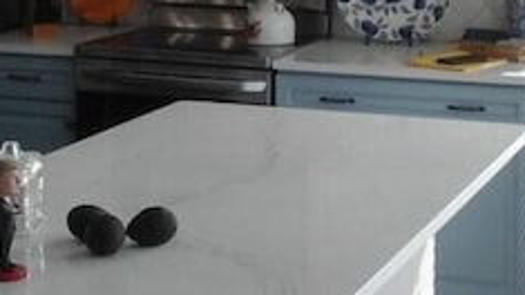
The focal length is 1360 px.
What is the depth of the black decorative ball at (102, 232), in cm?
196.8
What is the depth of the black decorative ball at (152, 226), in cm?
201.2
